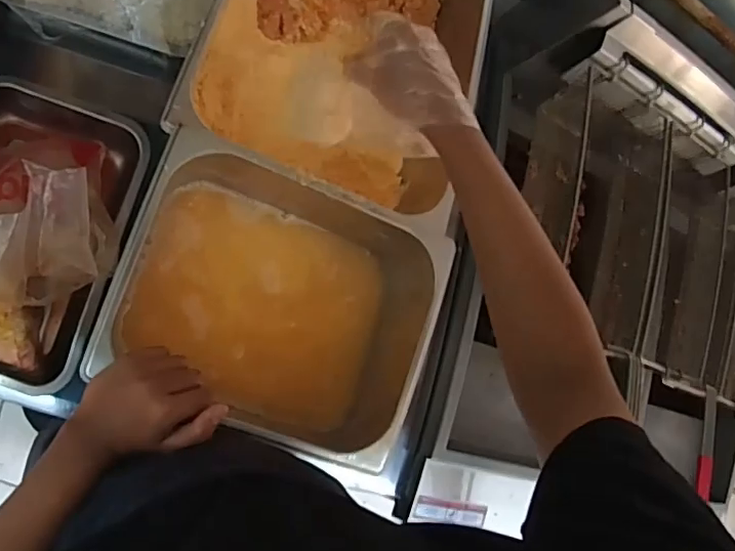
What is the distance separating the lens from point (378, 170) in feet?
2.64

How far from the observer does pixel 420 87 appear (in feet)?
1.79

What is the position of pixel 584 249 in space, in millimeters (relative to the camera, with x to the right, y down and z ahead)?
(338, -36, 929)

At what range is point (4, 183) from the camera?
0.54 m

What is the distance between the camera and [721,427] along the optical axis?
1.09 m

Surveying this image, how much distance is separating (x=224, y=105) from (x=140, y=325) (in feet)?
0.93

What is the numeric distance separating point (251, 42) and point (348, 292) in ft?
1.07

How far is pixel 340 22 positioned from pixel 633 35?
0.46 meters

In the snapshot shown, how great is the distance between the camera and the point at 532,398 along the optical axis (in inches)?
19.38

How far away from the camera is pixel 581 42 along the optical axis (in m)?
0.76

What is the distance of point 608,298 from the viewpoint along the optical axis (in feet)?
3.04

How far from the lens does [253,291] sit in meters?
0.69

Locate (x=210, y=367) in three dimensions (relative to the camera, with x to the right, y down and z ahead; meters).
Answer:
(-0.166, 0.099, 0.651)

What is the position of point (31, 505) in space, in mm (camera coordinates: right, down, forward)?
(-255, 188, 422)

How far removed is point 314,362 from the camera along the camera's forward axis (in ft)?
2.33
